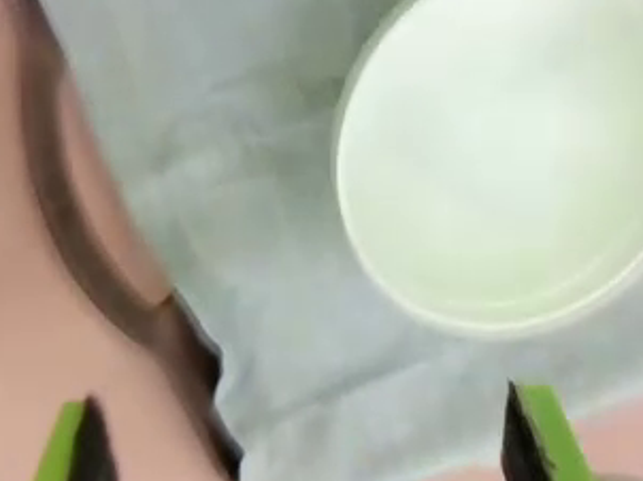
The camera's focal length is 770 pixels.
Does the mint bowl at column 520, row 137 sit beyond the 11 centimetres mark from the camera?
yes

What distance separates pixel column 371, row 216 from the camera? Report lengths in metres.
I'd say 0.233 metres.

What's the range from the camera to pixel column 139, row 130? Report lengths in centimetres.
Approximately 23.3 centimetres.

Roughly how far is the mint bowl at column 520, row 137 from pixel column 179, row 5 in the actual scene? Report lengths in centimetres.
~11.6 centimetres

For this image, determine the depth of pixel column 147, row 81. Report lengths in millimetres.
I'd say 228 millimetres.

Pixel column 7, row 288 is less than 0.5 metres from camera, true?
yes

